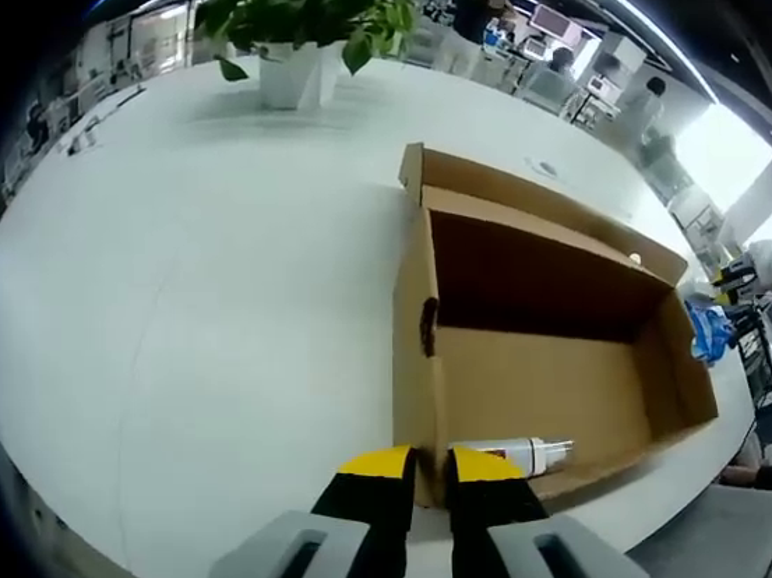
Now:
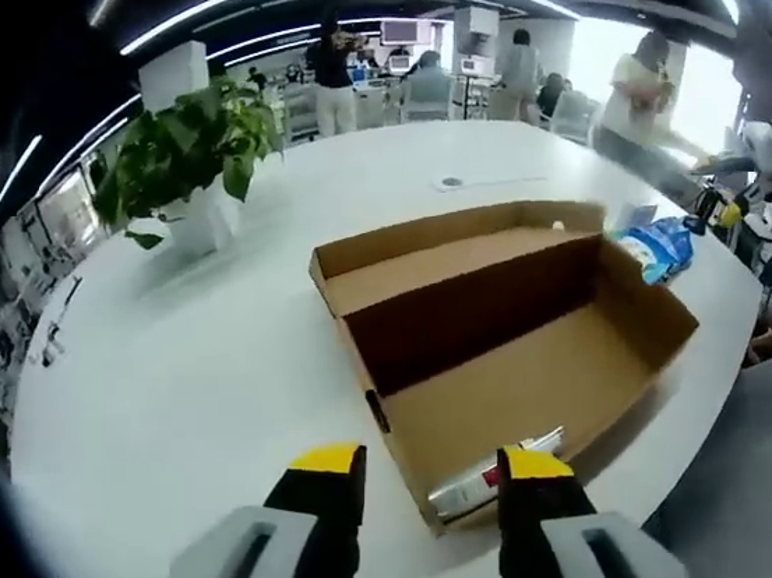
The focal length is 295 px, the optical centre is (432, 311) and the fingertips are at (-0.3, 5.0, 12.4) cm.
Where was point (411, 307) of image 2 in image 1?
[492, 245]
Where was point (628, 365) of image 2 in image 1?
[638, 419]
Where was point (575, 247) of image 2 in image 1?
[648, 285]
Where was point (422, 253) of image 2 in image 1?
[508, 208]
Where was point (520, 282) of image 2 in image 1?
[592, 285]
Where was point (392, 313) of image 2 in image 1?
[474, 239]
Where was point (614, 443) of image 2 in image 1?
[600, 488]
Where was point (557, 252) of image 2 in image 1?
[635, 278]
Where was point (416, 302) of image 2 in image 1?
[500, 242]
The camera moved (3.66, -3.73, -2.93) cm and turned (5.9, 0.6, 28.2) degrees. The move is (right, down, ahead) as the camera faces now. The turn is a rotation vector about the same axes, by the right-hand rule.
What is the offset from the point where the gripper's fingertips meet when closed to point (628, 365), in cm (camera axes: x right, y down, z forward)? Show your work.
Same point in image 1: (638, 419)
Lens distortion: too large to triangulate
Depth by eye ≈ 27.0 cm
Right of the camera ≈ 21.7 cm
Down from the camera ≈ 5.9 cm
Offset = (right, down, depth) - fingertips = (21.7, 5.9, 27.0) - (-0.3, 5.0, 12.4) = (22.0, 0.9, 14.6) cm
Between the fingers? no
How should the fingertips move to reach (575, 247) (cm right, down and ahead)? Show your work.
Same point in image 1: (648, 285)
Lens distortion: too large to triangulate
Depth by eye ≈ 27.6 cm
Right of the camera ≈ 14.9 cm
Down from the camera ≈ -6.6 cm
Offset = (right, down, depth) - fingertips = (14.9, -6.6, 27.6) - (-0.3, 5.0, 12.4) = (15.2, -11.6, 15.2) cm
Between the fingers? no
